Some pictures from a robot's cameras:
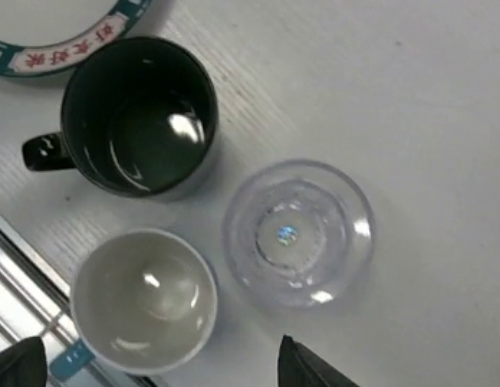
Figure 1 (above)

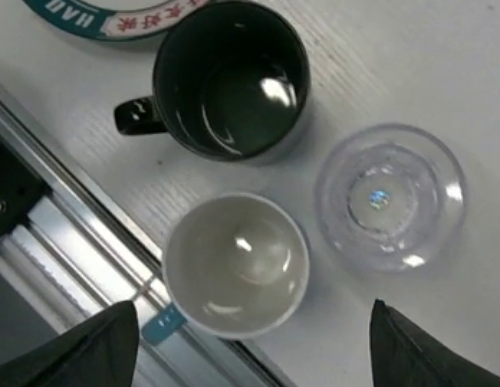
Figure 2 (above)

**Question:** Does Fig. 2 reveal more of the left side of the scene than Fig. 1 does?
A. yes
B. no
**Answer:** A

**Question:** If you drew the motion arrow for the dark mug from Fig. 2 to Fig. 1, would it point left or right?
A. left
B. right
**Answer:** A

